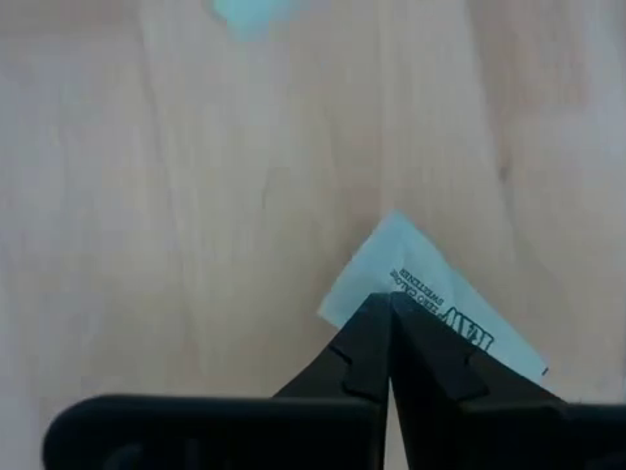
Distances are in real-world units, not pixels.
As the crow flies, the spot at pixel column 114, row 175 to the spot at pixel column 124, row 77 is three centimetres.
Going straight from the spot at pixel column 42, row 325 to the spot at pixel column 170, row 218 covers four centimetres.
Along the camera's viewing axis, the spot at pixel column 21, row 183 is eleven centimetres out.
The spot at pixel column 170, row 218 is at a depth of twelve centimetres.
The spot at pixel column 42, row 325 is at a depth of eleven centimetres.
